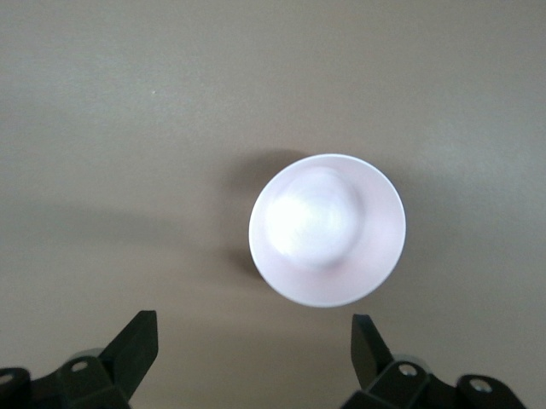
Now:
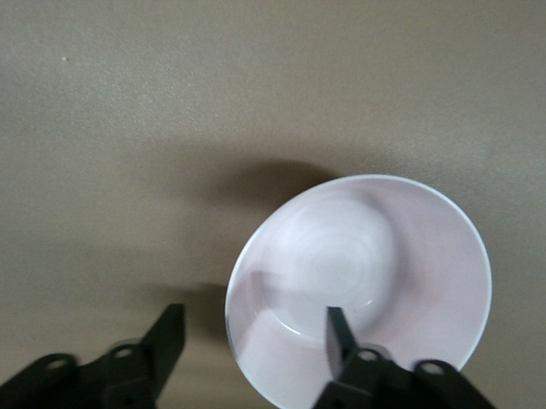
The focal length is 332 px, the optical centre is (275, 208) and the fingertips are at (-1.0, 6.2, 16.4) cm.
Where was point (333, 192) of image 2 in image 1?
[312, 168]
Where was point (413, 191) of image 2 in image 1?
[357, 165]
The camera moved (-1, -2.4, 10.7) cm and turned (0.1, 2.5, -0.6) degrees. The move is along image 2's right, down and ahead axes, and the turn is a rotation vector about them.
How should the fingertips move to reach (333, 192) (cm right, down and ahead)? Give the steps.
Same point in image 1: (312, 168)
Lens distortion: small
With the camera's turn undone = (312, 168) rotated by (-0.1, -2.5, 0.6) degrees = (298, 169)
Parallax in x = 298 - 333 = -35 px
Pixels from centre = 298 - 275 = 23 px
Depth = (focal length * move right - pixels from centre * move ahead) / parallax = (332 * (-1) - 23 * 10.7) / (-35) = (-332 - 246.1) / (-35) = -578.1 / (-35) = 16.5 cm
Right of the camera = (x - centre x) * depth / focal length = (333 - 275) * 16.5 / 332 = 2.9 cm
Down from the camera = (y - centre y) * depth / focal length = (192 - 208) * 16.5 / 332 = -0.8 cm
From the fingertips = (right, down, depth) - fingertips = (2.9, -0.8, 16.5) - (-1.0, 6.2, 16.4) = (3.9, -7.0, 0.1) cm
Between the fingers? no
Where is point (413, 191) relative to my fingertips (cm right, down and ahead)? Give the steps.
Same point in image 1: (357, 165)
Lens distortion: small
With the camera's turn undone = (357, 165) rotated by (-0.1, -2.5, 0.6) degrees = (342, 167)
Parallax in x = 342 - 413 = -71 px
Pixels from centre = 342 - 275 = 67 px
Depth = (focal length * move right - pixels from centre * move ahead) / parallax = (332 * (-1) - 67 * 10.7) / (-71) = (-332 - 716.9) / (-71) = -1048.9 / (-71) = 14.8 cm
Right of the camera = (x - centre x) * depth / focal length = (413 - 275) * 14.8 / 332 = 6.2 cm
Down from the camera = (y - centre y) * depth / focal length = (191 - 208) * 14.8 / 332 = -0.8 cm
From the fingertips = (right, down, depth) - fingertips = (6.2, -0.8, 14.8) - (-1.0, 6.2, 16.4) = (7.2, -7.0, -1.6) cm
Between the fingers? no
